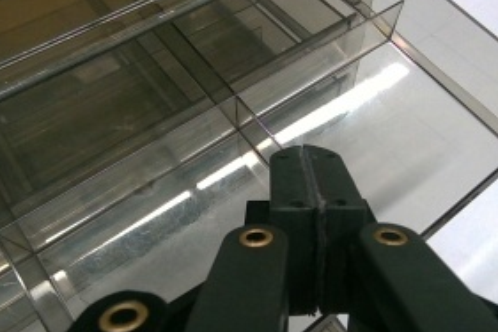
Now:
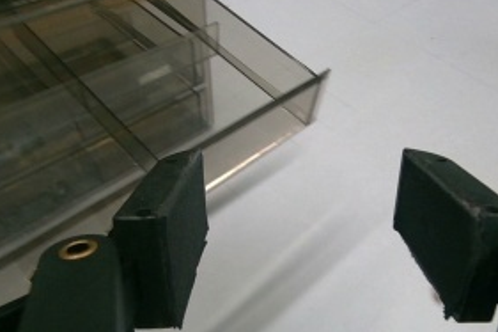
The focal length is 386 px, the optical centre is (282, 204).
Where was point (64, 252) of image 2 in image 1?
on the gripper
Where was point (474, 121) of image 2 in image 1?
out of view
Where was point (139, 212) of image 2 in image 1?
on the gripper
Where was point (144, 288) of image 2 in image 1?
on the gripper
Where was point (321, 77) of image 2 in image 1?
out of view
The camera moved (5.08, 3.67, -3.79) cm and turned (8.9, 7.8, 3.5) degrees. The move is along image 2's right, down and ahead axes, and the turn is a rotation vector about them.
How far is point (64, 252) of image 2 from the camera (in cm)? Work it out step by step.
Match in image 1: it moves with the camera, so can't triangulate
Estimated depth ~ 7.4 cm
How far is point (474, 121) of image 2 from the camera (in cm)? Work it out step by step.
Match in image 1: out of view, so can't triangulate
Estimated depth ~ 29.8 cm
